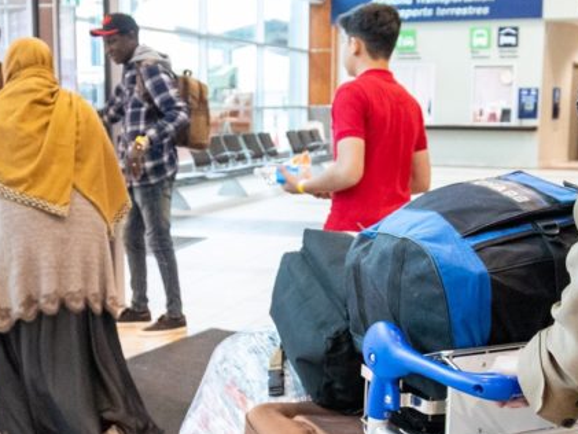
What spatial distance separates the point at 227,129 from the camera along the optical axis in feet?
46.8

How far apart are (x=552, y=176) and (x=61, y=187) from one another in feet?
41.8

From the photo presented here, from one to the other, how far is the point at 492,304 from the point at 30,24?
235 inches

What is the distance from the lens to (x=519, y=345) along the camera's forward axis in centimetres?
134

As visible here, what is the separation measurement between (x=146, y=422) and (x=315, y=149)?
12676 millimetres

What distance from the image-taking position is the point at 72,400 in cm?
309

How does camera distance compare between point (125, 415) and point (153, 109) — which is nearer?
point (125, 415)

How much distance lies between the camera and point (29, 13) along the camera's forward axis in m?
6.80

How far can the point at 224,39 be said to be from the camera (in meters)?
14.5

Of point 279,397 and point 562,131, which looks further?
point 562,131

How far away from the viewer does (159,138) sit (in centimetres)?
502

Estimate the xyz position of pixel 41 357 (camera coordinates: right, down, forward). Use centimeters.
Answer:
(-83, 47, 307)

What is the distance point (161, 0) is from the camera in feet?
42.0

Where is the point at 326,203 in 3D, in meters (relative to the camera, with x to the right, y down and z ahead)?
(0.51, -0.18, 12.58)

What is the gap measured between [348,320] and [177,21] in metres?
12.1

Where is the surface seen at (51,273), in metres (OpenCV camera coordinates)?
(-0.79, 0.19, 3.04)

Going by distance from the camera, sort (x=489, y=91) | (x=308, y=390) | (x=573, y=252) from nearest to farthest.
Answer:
(x=573, y=252), (x=308, y=390), (x=489, y=91)

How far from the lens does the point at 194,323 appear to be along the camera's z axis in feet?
18.0

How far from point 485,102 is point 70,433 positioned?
48.6 ft

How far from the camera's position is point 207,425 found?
81.0 inches

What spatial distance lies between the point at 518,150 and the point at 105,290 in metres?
14.5

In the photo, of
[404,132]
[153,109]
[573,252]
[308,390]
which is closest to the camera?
[573,252]

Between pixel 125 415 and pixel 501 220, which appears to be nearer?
pixel 501 220
